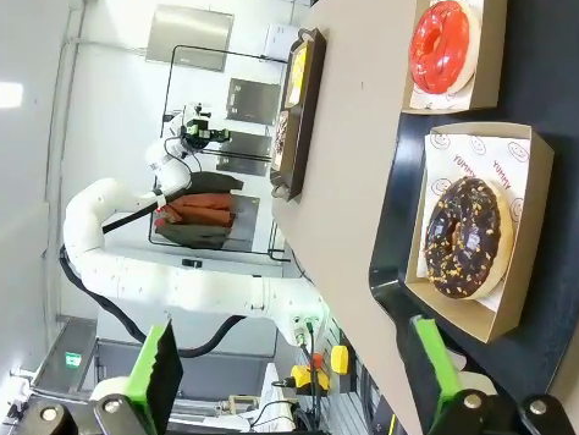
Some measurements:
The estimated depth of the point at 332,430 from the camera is 96.6 centimetres.
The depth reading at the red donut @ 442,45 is 35.9 centimetres.
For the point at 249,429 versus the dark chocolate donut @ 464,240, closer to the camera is the dark chocolate donut @ 464,240.
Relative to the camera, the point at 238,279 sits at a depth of 111.8 centimetres.
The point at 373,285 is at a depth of 48.1 centimetres.
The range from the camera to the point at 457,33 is 33.9 centimetres.
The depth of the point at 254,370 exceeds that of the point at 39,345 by 99.0 centimetres.
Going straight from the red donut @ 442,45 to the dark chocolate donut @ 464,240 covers 17.6 centimetres.
